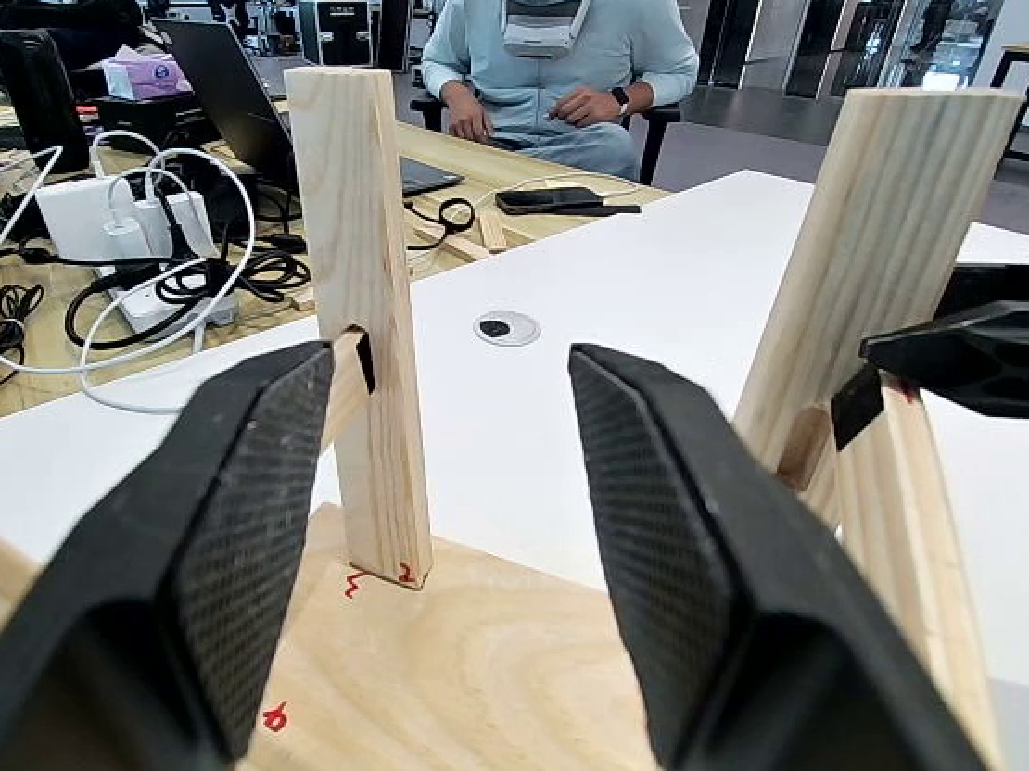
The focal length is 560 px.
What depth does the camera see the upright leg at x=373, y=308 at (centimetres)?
17.3 centimetres from the camera.
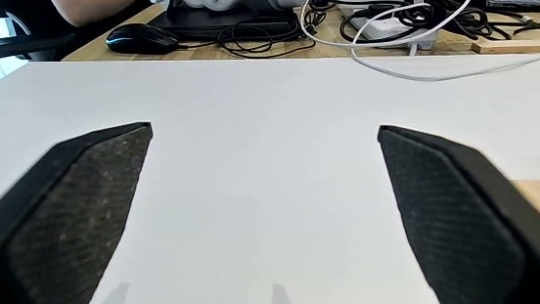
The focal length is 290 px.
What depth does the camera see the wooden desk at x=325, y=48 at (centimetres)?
46.3 centimetres from the camera.
